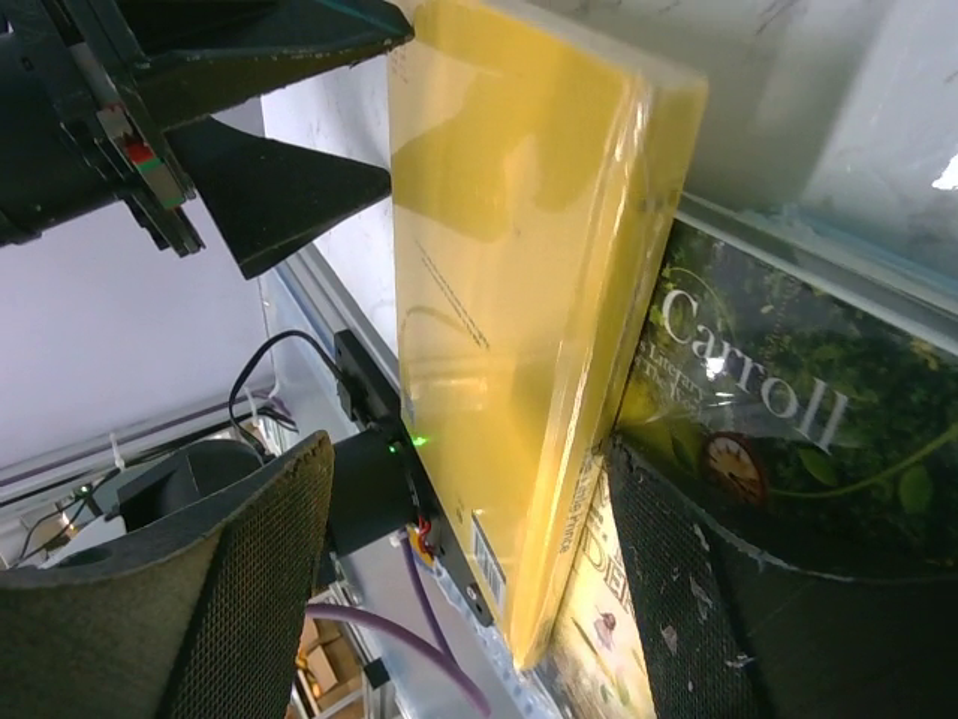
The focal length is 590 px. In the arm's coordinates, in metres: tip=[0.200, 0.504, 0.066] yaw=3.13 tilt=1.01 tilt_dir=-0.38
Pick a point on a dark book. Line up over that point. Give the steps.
Dark book: at (809, 436)
Spot straight below the gripper: (530, 415)
Gap right in the image ≈ 0.068 m
Gap up in the image ≈ 0.037 m, after correcting for the viewing angle (in raw pixels, the point is below the landing spot)
Image right, in the arm's axes = (cos(yaw), sin(yaw)) = (cos(3.13), sin(3.13)) = (-1.000, 0.012)
Image up, in the arm's axes = (-sin(yaw), cos(yaw)) = (-0.012, -1.000)
Move = gap right · image right + gap up · image up = 0.068 · (-1.000, 0.012) + 0.037 · (-0.012, -1.000) = (-0.068, -0.036) m
New position = tip + move = (0.200, 0.504) + (-0.068, -0.036) = (0.132, 0.468) m
Distance to move = √((-0.068)² + (-0.036)²) = 0.077 m
Lined up before moving (within 0.02 m)? 0.077 ≥ 0.02, so no
